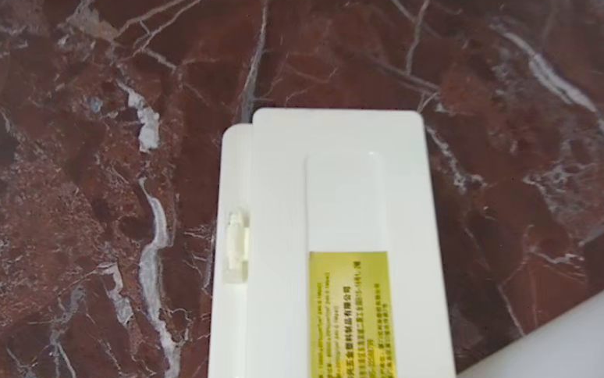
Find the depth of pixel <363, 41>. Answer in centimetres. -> 40
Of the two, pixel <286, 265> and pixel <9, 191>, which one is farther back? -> pixel <9, 191>
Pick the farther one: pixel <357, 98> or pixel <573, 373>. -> pixel <357, 98>
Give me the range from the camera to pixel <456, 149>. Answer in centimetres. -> 35
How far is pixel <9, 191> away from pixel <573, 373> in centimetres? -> 31
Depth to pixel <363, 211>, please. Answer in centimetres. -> 22
